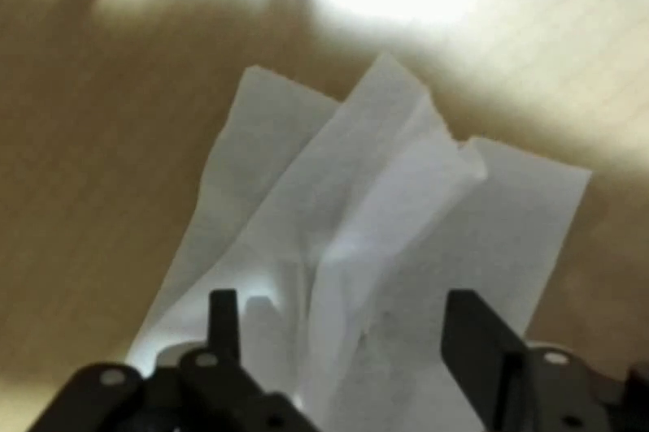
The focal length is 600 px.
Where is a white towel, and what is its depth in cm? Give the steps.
Position in the image: (357, 219)
Edges: (202, 188), (529, 323)
Span in pixels = sqrt((529 - 202)**2 + (323 - 188)**2) = 354 px
Actual span ~ 11.7 cm
Depth = focal length * actual span / span in pixels = 600 * 11.7 / 354 = 19.8 cm
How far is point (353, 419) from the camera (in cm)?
21.4
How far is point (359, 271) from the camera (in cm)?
20.1
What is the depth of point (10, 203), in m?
0.228
